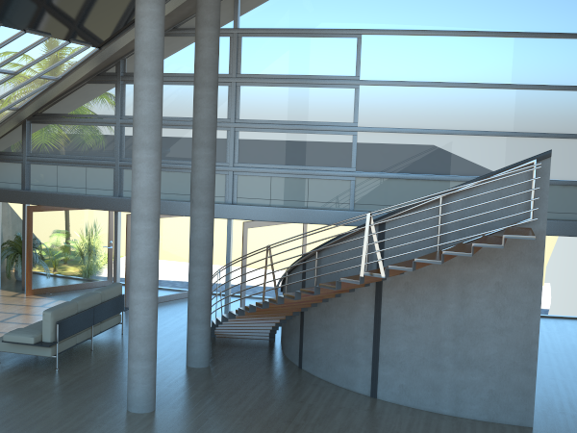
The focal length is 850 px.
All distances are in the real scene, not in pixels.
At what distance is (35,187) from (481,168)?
956cm

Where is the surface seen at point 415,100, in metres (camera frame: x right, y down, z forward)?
(2.44, -2.22, 16.47)

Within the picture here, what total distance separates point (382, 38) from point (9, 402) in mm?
9584

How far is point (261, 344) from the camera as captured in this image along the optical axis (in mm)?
15057

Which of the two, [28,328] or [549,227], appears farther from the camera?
[549,227]

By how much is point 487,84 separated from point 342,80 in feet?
8.91

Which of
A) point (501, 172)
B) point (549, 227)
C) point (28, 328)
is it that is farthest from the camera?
point (549, 227)

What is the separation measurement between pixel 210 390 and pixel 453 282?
12.5ft

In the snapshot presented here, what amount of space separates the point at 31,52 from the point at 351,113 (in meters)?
6.10

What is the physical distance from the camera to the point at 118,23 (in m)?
15.3

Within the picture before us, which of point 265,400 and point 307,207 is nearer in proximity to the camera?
point 265,400

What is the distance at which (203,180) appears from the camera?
1314cm

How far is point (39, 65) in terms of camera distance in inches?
611

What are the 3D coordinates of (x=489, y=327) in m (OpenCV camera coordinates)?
(2.64, 1.47, 11.40)

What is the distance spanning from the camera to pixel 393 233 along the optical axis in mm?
11948

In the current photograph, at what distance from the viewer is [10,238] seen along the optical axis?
21414 mm

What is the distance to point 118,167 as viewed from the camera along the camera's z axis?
17.8m

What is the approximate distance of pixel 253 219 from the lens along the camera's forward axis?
55.4 feet

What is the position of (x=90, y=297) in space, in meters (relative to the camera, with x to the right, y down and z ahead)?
(-3.30, 1.36, 14.11)

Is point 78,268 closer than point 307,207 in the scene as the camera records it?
No

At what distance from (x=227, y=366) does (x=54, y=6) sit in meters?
6.28

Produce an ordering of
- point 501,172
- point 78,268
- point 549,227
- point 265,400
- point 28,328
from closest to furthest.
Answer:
point 501,172
point 265,400
point 28,328
point 549,227
point 78,268

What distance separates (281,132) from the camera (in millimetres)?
16886
